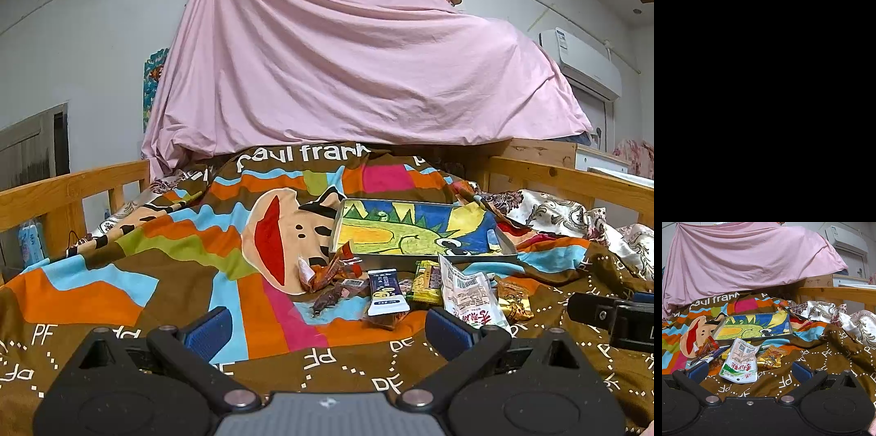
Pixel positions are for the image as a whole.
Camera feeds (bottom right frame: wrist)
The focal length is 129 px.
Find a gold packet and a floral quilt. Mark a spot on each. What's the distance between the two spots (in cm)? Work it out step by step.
Gold packet: pixel (771, 359), depth ≈ 32.8 cm
Floral quilt: pixel (851, 321), depth ≈ 29.5 cm
Gap in the image plane ≈ 27.0 cm
Depth gap = 32.8 - 29.5 = 3.3 cm
Distance = sqrt(gap in the image plane^2 + depth gap^2) = sqrt(27.0^2 + 3.3^2) = 27.2 cm
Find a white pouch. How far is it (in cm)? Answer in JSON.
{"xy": [740, 362], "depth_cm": 34.4}
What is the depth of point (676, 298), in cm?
90.3
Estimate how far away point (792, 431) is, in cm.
3.5
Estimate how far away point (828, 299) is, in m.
0.539
